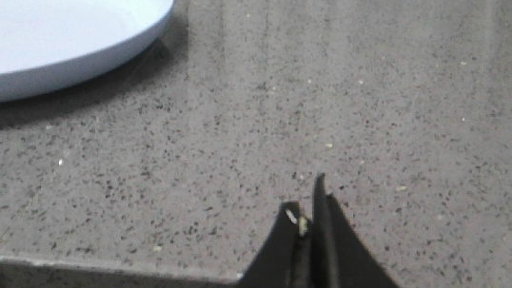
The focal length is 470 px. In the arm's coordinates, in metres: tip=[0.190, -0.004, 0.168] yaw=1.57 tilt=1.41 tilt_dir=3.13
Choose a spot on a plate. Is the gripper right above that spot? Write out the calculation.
Plate: at (79, 16)
Spot straight below the gripper: below the picture
Offset right in the picture ≈ -0.176 m
Offset up in the picture ≈ 0.269 m
Picture right, in the arm's axes = (cos(yaw), sin(yaw)) = (cos(1.57), sin(1.57)) = (0.001, 1.000)
Picture up, in the arm's axes = (-sin(yaw), cos(yaw)) = (-1.000, 0.001)
Move = offset right × picture right + offset up × picture up = -0.176 × (0.001, 1.000) + 0.269 × (-1.000, 0.001) = (-0.269, -0.176) m
Target = tip + move = (0.190, -0.004) + (-0.269, -0.176) = (-0.079, -0.180) m
Length of the move = √((-0.269)² + (-0.176)²) = 0.321 m
Lined up (within 0.02 m)? 0.321 ≥ 0.02, so no
